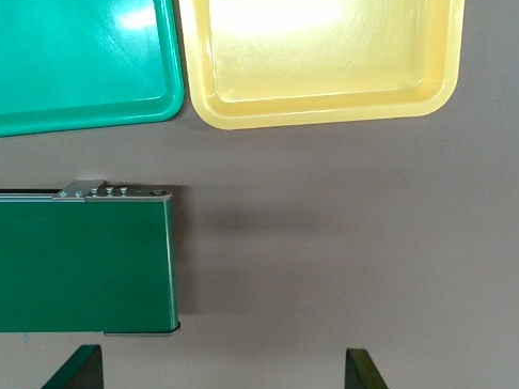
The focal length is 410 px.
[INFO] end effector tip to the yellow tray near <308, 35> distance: 350 mm
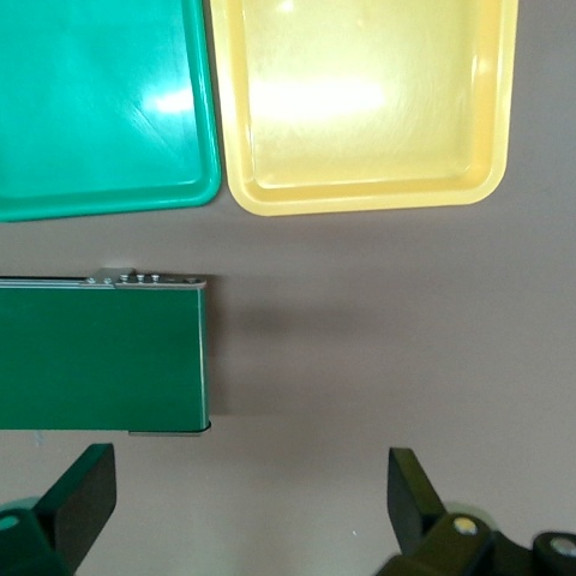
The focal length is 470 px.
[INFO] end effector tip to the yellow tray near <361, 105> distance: 379 mm
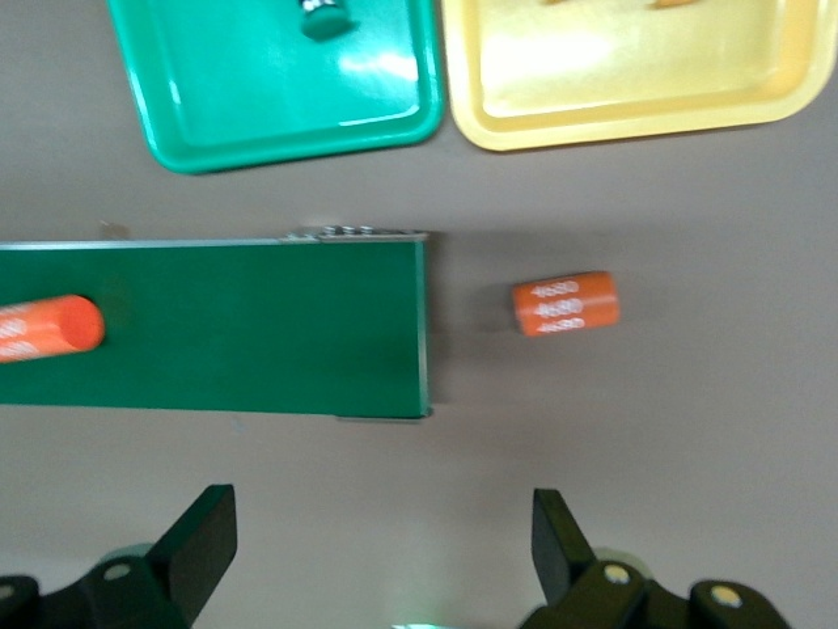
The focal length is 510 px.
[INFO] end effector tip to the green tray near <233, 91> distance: 391 mm
